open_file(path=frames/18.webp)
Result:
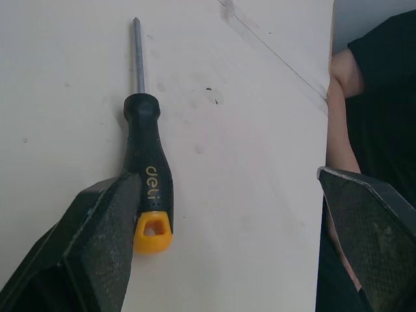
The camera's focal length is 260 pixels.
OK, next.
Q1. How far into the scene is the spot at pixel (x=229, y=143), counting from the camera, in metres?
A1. 0.185 metres.

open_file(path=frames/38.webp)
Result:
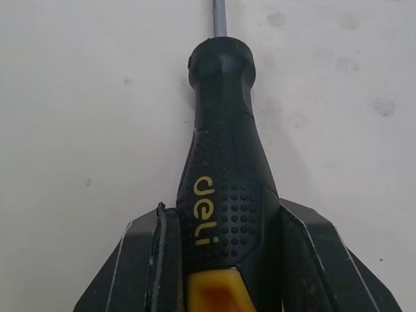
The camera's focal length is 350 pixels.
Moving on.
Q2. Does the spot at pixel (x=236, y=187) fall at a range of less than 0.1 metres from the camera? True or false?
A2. True.

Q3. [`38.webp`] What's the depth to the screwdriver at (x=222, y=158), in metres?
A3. 0.086 metres.

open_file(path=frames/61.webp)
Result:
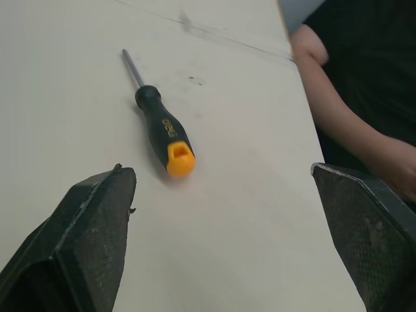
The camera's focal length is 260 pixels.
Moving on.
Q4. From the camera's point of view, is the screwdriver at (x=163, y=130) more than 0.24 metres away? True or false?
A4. False.

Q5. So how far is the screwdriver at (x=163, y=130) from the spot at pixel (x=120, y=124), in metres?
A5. 0.043 metres.

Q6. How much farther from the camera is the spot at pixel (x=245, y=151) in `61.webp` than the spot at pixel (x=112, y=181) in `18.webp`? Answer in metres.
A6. 0.131 metres.

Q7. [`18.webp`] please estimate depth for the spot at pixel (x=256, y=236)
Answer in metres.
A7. 0.163 metres.

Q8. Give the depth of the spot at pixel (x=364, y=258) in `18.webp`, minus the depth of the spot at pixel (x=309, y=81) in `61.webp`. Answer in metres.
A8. -0.412 metres.

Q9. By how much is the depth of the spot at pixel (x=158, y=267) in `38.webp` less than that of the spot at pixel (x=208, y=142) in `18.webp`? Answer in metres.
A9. 0.109 metres.

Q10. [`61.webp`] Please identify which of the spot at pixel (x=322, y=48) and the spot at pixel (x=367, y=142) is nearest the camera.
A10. The spot at pixel (x=367, y=142).

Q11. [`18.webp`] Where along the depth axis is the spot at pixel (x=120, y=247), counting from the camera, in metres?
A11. 0.073 metres.

